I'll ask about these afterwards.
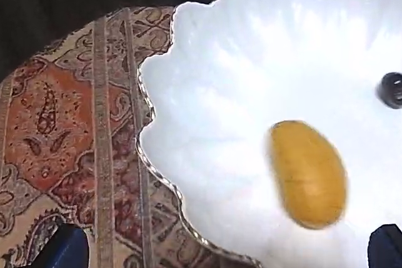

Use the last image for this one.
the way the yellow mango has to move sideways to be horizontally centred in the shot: left.
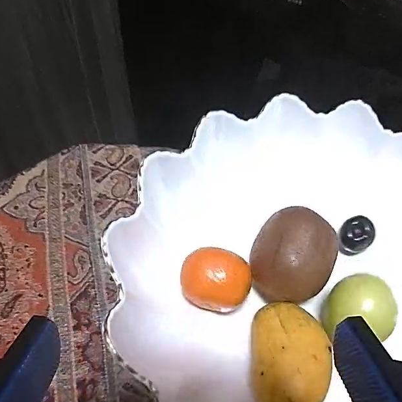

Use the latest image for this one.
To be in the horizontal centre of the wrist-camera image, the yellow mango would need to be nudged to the left.
